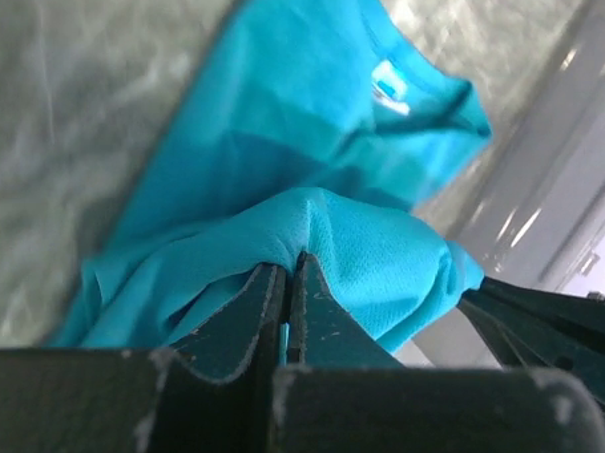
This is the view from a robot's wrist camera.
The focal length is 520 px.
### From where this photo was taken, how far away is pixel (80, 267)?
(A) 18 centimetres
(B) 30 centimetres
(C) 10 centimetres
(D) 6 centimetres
A

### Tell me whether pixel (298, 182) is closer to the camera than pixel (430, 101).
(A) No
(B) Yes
B

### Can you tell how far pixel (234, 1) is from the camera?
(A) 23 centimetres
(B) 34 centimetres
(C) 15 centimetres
C

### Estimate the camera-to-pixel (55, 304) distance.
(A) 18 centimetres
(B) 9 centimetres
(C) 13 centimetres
A

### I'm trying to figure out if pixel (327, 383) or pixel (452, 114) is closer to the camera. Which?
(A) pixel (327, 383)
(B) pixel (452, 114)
A

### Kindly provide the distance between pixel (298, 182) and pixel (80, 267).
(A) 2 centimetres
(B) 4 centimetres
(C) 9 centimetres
C

